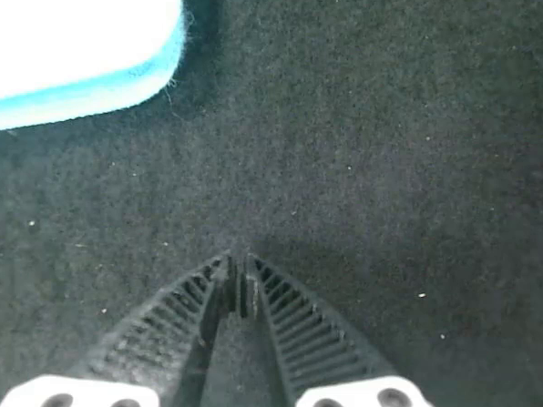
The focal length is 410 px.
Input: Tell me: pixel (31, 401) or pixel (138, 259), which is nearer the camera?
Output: pixel (31, 401)
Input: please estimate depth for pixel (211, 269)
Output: roughly 4.9 inches
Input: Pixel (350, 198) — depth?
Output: roughly 5.9 inches
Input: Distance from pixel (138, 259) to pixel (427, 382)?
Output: roughly 4.5 inches
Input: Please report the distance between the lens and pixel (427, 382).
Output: roughly 5.7 inches
